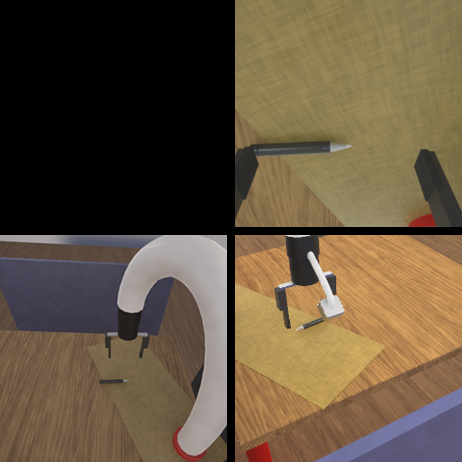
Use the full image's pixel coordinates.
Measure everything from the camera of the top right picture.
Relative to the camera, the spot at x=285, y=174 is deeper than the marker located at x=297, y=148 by 50 mm.
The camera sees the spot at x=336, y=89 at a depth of 180 mm.
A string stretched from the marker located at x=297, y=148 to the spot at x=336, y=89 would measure 77 mm.
